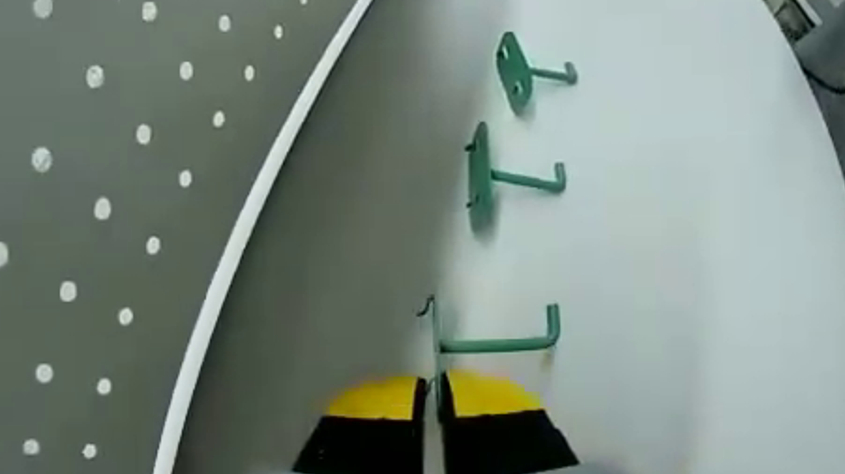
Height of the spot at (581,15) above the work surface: 0 millimeters
